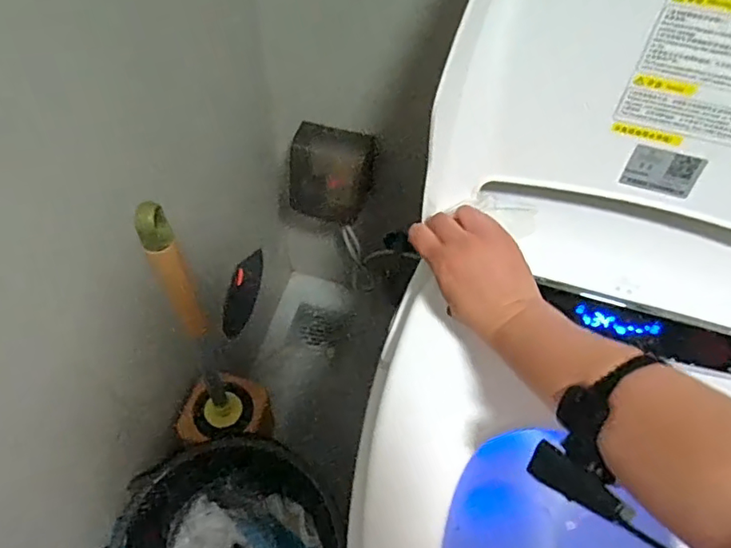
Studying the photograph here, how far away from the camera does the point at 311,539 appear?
2.443 feet

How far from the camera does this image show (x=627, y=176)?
0.53 m

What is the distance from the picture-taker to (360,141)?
0.77m

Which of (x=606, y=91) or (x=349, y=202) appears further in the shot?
(x=349, y=202)

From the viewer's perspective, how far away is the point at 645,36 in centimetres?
46.4

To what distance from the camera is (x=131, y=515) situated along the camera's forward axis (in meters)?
0.63

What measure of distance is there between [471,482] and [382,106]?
0.48 m

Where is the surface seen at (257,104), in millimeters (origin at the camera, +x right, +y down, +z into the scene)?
(-149, -233, 761)

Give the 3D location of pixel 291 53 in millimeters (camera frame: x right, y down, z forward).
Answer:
(-95, -278, 702)

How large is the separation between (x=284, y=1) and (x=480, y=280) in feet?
1.36

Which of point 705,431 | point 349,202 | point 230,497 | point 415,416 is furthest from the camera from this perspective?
point 349,202

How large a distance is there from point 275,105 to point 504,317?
45.9cm

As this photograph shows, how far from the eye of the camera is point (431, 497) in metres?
0.53

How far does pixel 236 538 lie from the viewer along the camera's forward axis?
2.303 feet

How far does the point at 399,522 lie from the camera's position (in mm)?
516

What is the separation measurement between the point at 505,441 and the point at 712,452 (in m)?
0.41

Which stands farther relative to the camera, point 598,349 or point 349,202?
point 349,202

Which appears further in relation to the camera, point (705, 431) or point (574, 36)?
point (574, 36)

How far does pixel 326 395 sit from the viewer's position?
1058 millimetres

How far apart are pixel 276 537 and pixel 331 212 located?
0.45 metres

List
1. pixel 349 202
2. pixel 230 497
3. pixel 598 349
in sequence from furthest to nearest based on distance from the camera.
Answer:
pixel 349 202
pixel 230 497
pixel 598 349

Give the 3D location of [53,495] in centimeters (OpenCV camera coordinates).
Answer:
(-31.7, 22.5, 54.8)

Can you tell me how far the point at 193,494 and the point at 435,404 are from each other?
1.129ft
